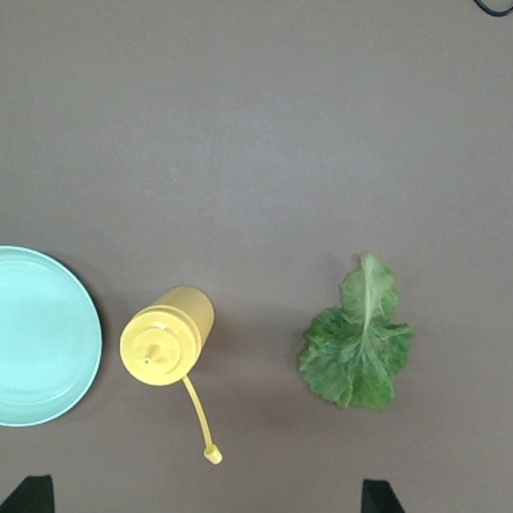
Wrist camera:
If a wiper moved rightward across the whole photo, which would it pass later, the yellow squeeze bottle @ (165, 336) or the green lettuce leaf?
the green lettuce leaf
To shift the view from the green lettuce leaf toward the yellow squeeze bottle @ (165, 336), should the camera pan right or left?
left
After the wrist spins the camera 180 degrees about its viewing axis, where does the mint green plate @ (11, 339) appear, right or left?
right
